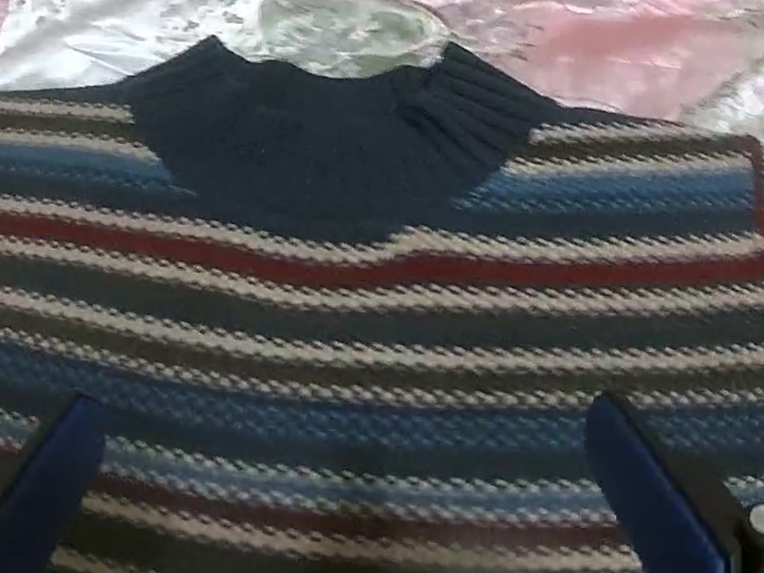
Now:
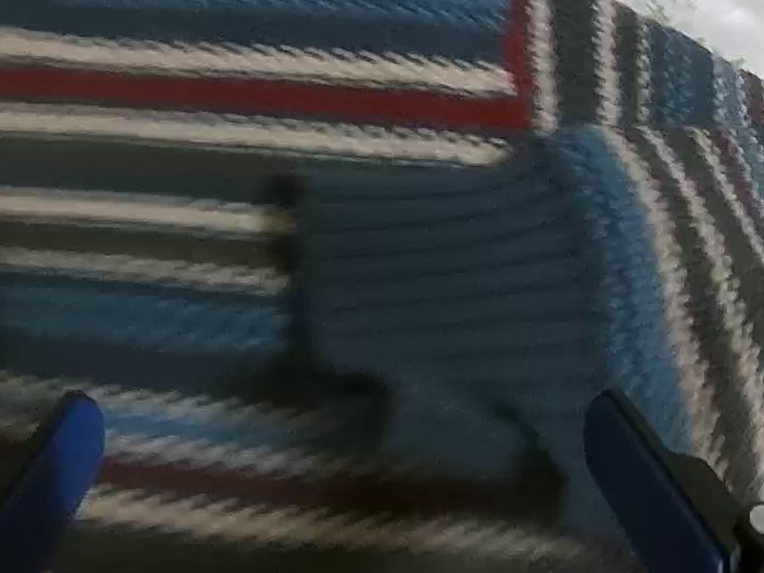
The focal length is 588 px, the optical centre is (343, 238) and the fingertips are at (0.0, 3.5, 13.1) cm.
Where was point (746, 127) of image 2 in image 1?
out of view
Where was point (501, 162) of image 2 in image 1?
out of view
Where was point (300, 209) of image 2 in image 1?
[654, 351]
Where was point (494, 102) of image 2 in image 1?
[758, 259]
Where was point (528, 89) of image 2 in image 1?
out of view
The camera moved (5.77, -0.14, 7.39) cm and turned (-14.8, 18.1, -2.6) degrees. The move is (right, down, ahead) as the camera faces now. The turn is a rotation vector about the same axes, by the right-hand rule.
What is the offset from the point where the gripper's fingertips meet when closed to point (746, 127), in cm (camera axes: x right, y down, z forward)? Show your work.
Match in image 1: out of view, so can't triangulate
Estimated depth ≈ 17.7 cm
Right of the camera ≈ 14.9 cm
Down from the camera ≈ -4.1 cm
From the fingertips = (right, down, depth) - fingertips = (14.9, -4.1, 17.7) - (0.0, 3.5, 13.1) = (14.9, -7.6, 4.6) cm
Between the fingers? no
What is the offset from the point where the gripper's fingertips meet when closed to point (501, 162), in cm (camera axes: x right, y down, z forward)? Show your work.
Match in image 1: out of view, so can't triangulate
Estimated depth ≈ 15.3 cm
Right of the camera ≈ 4.3 cm
Down from the camera ≈ -2.0 cm
From the fingertips = (right, down, depth) - fingertips = (4.3, -2.0, 15.3) - (0.0, 3.5, 13.1) = (4.3, -5.5, 2.2) cm
Between the fingers? no
